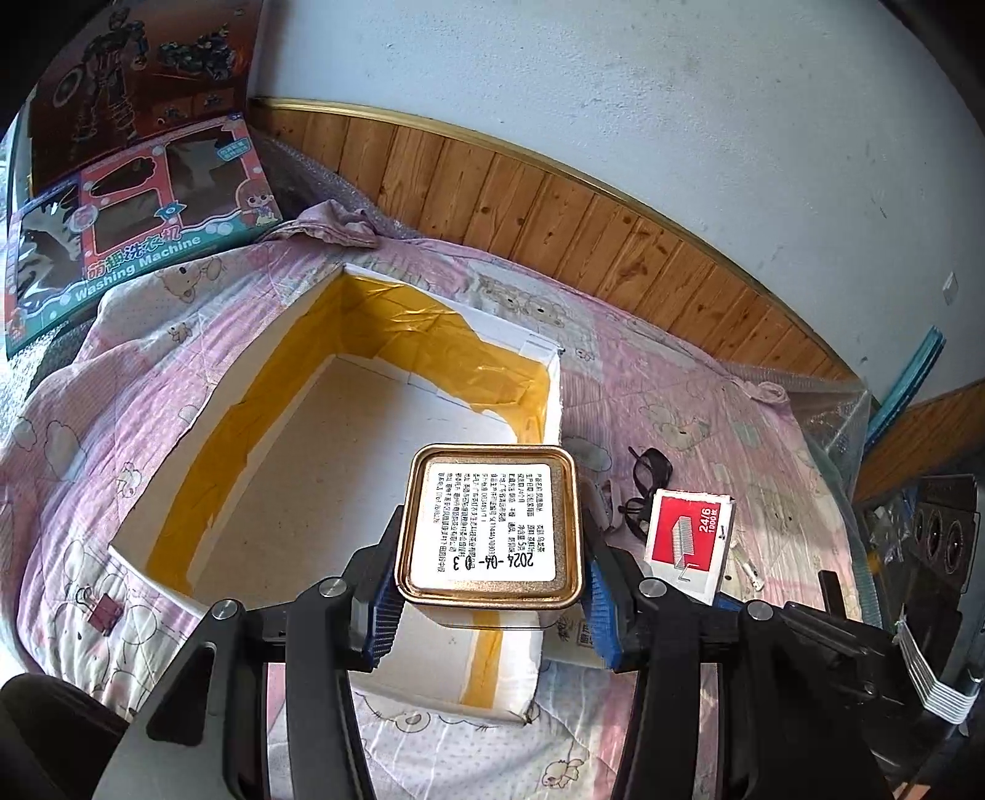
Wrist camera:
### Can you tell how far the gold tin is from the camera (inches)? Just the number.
4

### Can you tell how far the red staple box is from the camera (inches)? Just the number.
5

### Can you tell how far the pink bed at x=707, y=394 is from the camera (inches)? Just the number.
26

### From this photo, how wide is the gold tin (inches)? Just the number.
2

